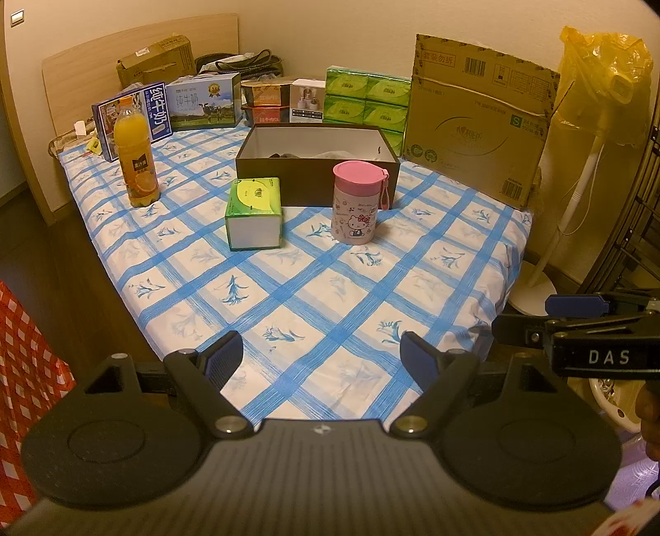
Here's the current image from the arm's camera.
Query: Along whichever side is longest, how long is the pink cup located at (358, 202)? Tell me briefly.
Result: Around 15.7 centimeters, longest side.
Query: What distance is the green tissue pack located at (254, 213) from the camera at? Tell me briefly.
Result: About 51.2 centimeters from the camera.
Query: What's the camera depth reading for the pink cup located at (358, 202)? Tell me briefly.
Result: 52.5 centimeters from the camera.
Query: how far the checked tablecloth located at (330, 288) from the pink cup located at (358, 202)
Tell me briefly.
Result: Approximately 15.6 centimeters.
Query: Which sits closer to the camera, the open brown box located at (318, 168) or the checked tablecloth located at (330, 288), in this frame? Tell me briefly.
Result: That would be the checked tablecloth.
